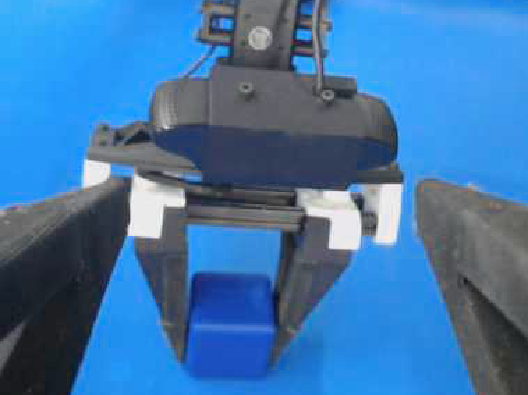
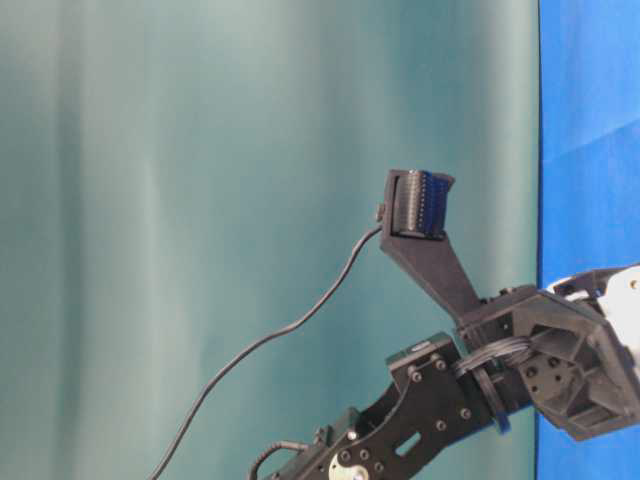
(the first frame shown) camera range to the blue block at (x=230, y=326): 0.420 m
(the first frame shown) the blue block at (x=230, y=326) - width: 0.040 m
